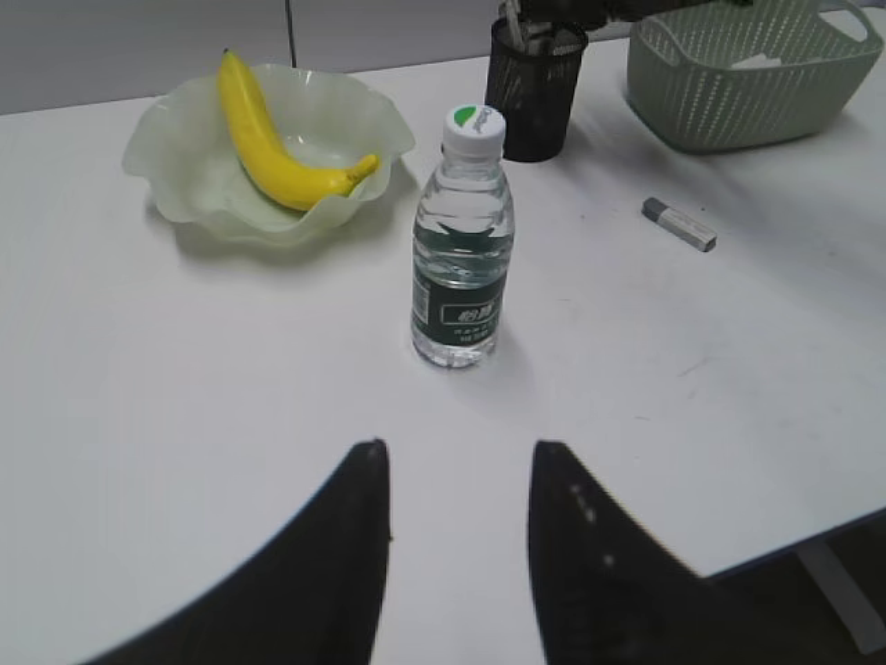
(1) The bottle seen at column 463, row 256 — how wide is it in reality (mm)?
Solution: 57 millimetres
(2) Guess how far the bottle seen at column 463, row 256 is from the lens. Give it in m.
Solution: 0.378 metres
